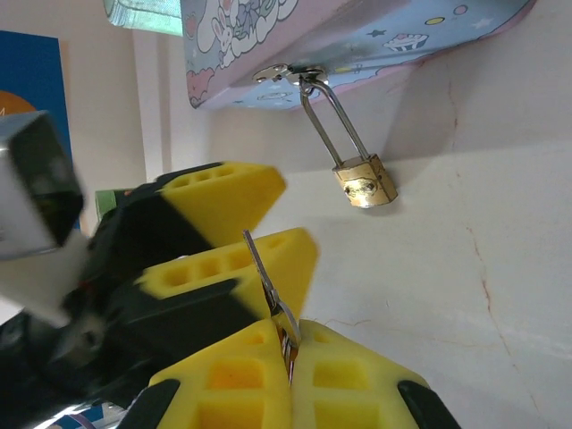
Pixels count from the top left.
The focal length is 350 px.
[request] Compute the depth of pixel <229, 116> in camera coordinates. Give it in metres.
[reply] ~0.355 metres.
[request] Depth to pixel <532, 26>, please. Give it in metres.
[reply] ~0.127 metres.
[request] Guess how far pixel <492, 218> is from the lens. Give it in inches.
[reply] ~5.8 inches.
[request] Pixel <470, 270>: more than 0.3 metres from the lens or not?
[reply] No.
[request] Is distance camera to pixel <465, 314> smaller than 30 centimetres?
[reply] Yes.
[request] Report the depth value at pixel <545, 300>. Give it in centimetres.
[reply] ~13.3 centimetres.
